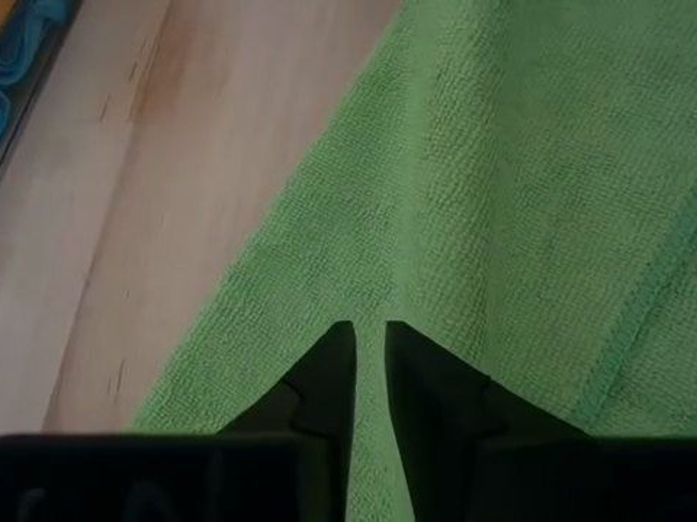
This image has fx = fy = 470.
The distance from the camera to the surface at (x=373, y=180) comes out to 16.5 cm.
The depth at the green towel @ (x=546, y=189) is 15.3 cm.
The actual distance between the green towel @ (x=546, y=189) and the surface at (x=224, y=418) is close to 13.2 cm.
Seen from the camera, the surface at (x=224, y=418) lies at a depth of 16.2 cm.
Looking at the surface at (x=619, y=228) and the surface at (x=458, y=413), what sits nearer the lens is the surface at (x=458, y=413).
